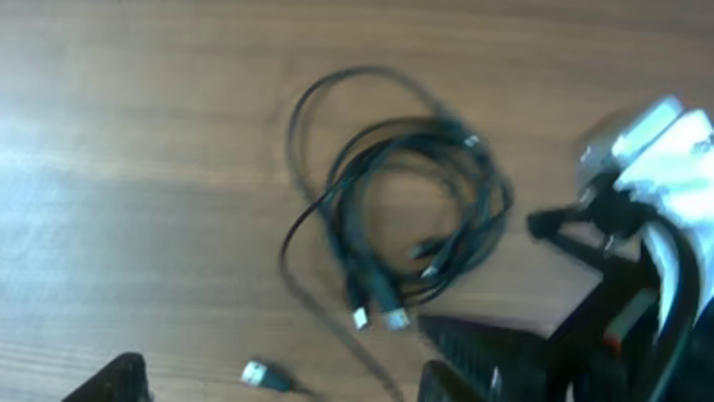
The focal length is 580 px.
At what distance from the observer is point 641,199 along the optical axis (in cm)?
20.9

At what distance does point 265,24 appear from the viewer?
1.425 feet

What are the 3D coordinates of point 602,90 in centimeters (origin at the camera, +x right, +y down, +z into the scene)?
(18.7, -8.6, 46.6)

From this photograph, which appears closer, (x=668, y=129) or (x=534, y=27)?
(x=668, y=129)

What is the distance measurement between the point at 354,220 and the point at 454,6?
0.618 feet

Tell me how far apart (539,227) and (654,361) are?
0.13 meters

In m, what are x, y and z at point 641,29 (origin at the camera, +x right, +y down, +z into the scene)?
(0.224, -0.136, 0.480)

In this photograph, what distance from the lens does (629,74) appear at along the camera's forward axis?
472 mm

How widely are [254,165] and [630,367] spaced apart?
0.27 metres

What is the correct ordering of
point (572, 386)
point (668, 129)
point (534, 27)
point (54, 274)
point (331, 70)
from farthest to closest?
point (534, 27)
point (331, 70)
point (54, 274)
point (572, 386)
point (668, 129)

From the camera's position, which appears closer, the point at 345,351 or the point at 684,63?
the point at 345,351

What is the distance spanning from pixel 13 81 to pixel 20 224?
10.7 centimetres

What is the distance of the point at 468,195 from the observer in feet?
1.43

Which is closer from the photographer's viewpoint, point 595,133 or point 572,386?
point 572,386

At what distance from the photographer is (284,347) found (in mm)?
398

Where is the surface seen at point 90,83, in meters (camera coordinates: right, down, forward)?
(-0.197, -0.087, 0.406)

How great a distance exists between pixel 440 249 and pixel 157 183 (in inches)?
8.15

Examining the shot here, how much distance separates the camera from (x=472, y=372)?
263mm

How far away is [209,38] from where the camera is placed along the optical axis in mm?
426

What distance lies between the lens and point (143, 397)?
9.0 centimetres

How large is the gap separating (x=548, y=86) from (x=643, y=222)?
26.9 centimetres

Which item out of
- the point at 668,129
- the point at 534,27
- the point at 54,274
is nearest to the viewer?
the point at 668,129

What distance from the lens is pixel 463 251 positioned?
427 millimetres
